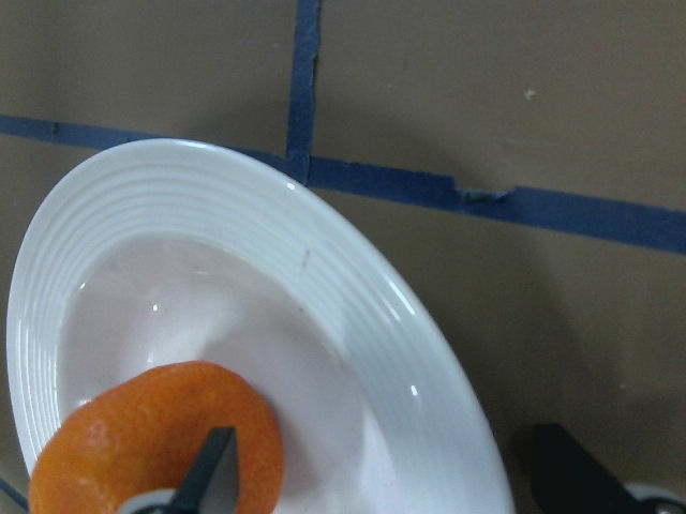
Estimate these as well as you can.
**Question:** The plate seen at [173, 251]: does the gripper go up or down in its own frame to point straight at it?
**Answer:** The gripper should go up.

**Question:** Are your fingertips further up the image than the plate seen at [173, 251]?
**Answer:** No.

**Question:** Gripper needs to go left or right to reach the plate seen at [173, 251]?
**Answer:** My answer: left.

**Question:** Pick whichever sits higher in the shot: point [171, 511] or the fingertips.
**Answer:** The fingertips are higher in the shot.

